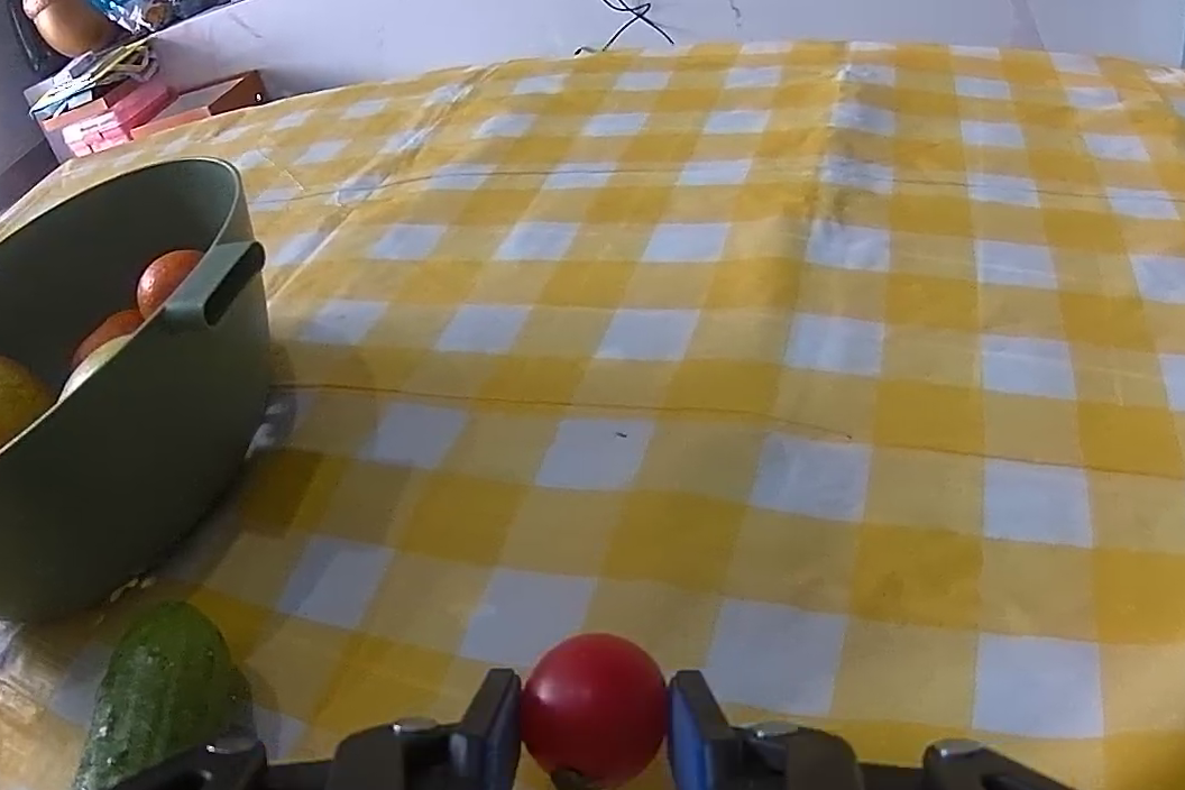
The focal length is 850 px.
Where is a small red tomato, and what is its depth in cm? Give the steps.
Position in the image: (594, 699)
Opposite edges: (529, 751), (660, 671)
Size in pixels = √((660 − 529)² + (751 − 671)²) = 153 px
Physical size ≈ 2.6 cm
Depth = focal length × physical size / size in pixels = 850 × 2.6 / 153 = 14.4 cm
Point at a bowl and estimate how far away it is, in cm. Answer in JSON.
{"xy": [101, 487], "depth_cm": 20.0}
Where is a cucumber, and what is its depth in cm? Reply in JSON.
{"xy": [170, 689], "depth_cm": 17.5}
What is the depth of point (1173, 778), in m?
0.140
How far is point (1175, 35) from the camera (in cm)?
113.0
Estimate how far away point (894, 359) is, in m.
0.245
